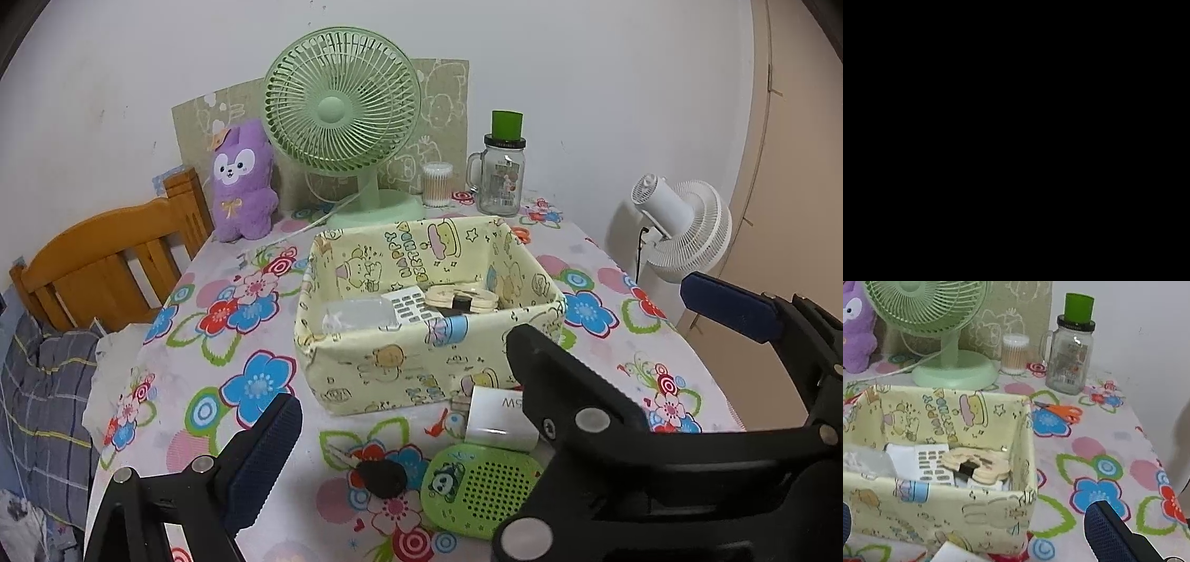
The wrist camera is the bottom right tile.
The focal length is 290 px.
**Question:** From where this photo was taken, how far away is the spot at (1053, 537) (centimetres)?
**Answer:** 29.7

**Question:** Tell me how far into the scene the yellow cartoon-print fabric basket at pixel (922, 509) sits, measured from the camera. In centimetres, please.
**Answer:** 22.0

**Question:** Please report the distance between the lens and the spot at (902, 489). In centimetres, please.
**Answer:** 20.7

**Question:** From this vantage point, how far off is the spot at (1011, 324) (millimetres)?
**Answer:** 635

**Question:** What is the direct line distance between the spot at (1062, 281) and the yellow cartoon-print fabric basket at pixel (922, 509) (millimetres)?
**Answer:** 553

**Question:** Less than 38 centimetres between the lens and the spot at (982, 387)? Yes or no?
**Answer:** No.

